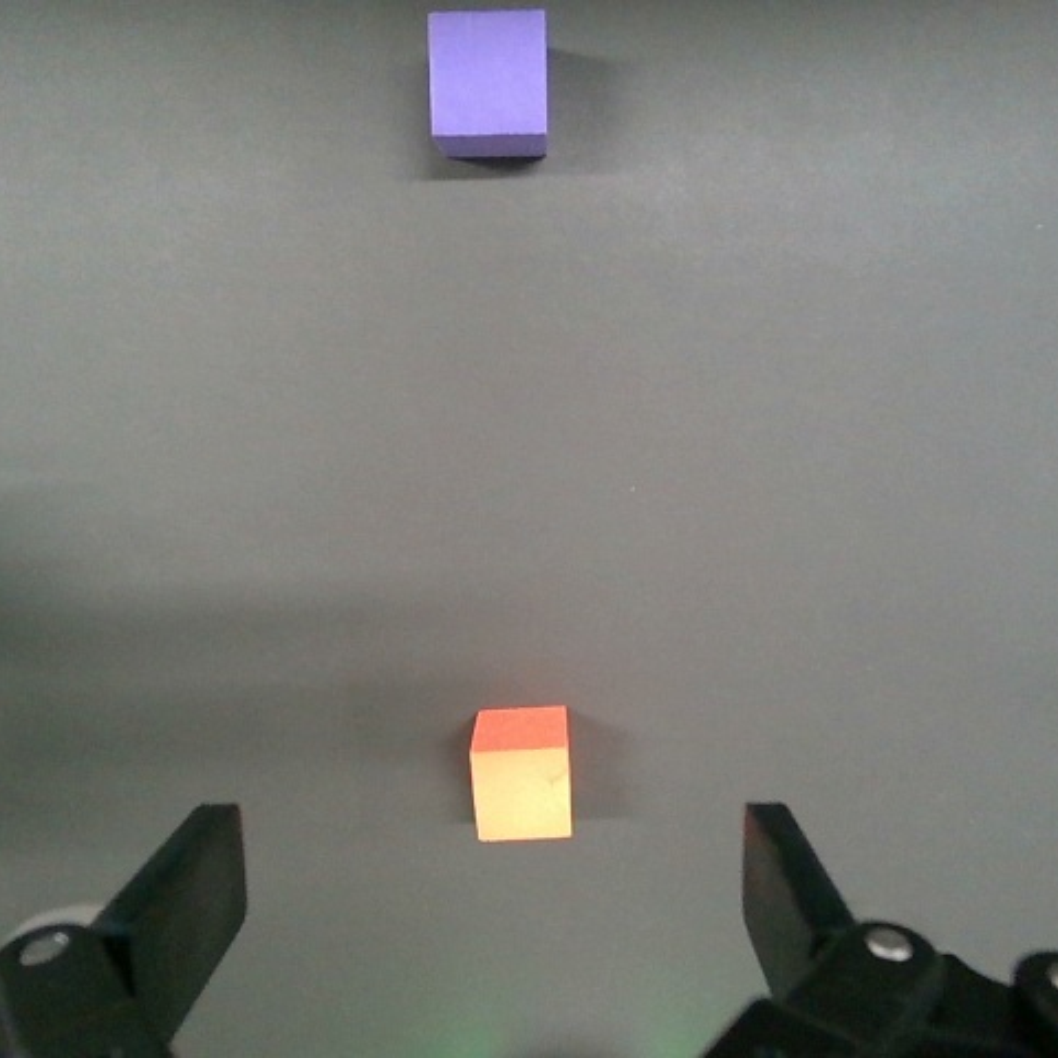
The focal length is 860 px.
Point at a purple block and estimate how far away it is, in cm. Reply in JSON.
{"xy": [486, 54], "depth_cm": 44.0}
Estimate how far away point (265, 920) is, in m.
0.631
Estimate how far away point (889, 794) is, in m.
0.595
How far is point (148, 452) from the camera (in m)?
0.553
